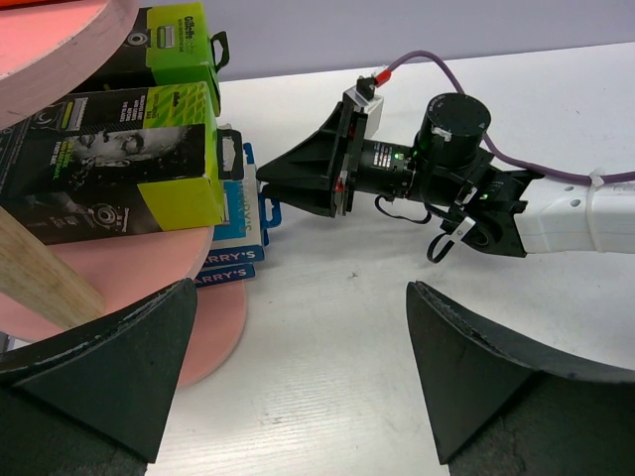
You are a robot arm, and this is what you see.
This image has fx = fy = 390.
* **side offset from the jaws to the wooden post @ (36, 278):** left: 13.6 cm
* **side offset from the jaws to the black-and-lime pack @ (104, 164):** left: 13.3 cm
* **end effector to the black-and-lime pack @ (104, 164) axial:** 11.4 cm
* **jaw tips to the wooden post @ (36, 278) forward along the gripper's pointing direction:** 2.6 cm
